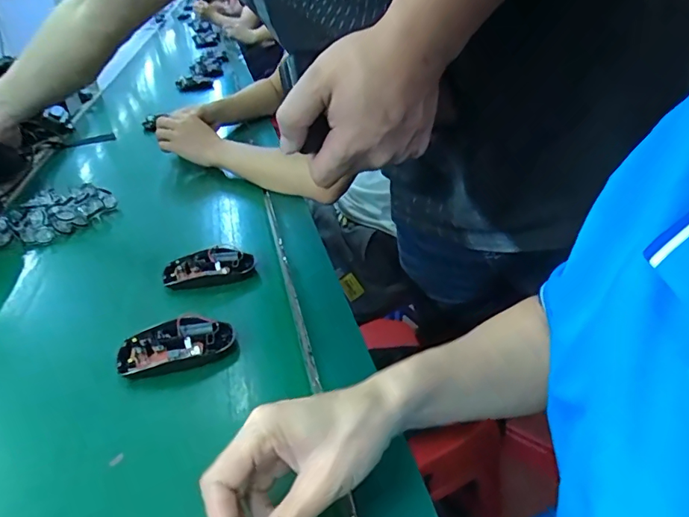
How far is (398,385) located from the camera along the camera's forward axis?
0.296 metres

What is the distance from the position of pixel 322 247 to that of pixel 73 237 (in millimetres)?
364

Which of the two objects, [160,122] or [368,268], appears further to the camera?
[368,268]

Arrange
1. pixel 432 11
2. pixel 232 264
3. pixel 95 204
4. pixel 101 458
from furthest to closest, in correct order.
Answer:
1. pixel 95 204
2. pixel 232 264
3. pixel 101 458
4. pixel 432 11

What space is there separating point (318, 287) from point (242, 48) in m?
1.672

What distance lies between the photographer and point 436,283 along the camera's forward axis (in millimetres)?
691

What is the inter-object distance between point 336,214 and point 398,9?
0.663m

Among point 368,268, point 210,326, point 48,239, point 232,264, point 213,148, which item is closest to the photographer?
point 210,326

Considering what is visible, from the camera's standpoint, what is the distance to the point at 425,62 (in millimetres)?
331

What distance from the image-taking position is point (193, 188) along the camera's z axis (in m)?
0.793

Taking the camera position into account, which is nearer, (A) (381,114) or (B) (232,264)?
(A) (381,114)

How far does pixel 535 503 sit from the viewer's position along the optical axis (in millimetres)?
955

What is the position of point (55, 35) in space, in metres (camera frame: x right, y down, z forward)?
(-0.394, -0.304, 0.643)

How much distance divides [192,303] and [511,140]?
37.1 centimetres

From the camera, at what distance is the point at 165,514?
0.352m

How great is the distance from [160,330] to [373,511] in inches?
10.23

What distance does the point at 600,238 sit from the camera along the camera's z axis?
251 millimetres

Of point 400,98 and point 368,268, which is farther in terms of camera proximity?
point 368,268

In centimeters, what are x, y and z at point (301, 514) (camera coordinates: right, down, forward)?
(-2.3, 13.8, 25.4)

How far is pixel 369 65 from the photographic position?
0.323 metres

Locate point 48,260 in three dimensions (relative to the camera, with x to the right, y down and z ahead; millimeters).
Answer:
(-387, 2, 618)

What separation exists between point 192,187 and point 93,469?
20.43 inches

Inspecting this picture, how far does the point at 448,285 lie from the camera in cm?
67.2
